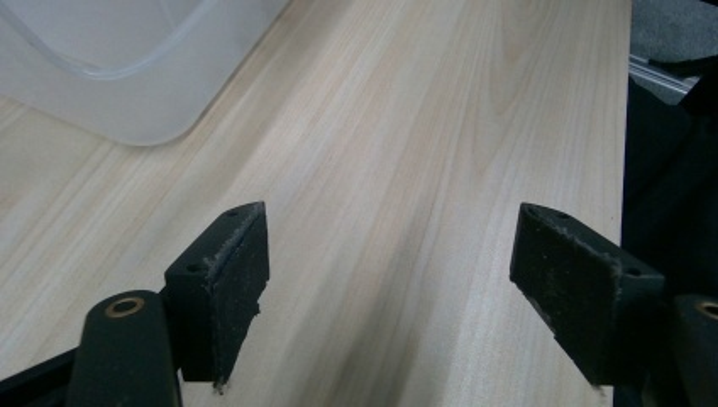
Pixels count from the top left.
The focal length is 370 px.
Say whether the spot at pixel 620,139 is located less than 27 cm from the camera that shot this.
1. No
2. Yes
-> 2. Yes
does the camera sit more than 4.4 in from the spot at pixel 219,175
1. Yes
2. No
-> 1. Yes
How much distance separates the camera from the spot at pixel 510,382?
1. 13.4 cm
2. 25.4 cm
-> 1. 13.4 cm
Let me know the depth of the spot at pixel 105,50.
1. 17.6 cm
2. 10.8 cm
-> 1. 17.6 cm
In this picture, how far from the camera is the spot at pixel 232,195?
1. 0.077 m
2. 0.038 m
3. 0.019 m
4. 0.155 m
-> 4. 0.155 m
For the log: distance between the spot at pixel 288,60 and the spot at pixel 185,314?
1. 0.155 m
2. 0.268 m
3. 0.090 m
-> 1. 0.155 m
